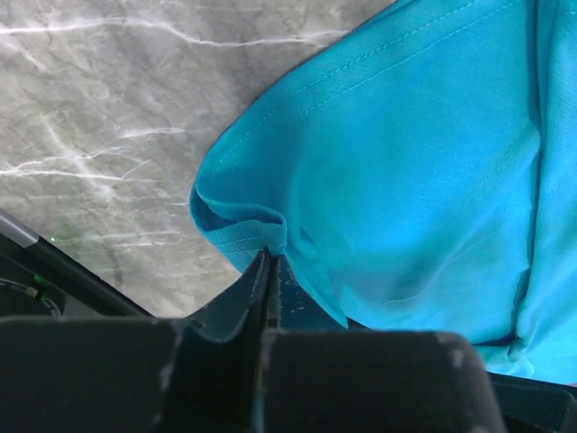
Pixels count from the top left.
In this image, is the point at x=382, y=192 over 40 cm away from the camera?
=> no
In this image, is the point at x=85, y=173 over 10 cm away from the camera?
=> yes
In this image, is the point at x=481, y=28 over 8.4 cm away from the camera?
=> yes
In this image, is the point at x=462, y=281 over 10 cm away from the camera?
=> yes
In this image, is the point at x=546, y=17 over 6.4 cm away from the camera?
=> yes
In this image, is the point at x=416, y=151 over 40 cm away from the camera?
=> no
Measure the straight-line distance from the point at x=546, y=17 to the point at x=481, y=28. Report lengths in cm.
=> Approximately 2.4 cm.
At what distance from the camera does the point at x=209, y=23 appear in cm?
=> I'd estimate 12.8 cm.
